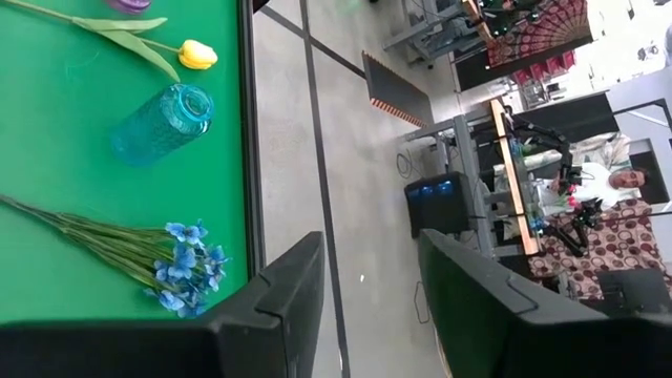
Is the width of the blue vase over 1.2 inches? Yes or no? Yes
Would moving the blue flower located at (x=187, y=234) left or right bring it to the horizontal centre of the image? Right
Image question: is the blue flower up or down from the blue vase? Down
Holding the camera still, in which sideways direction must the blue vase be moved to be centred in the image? Right
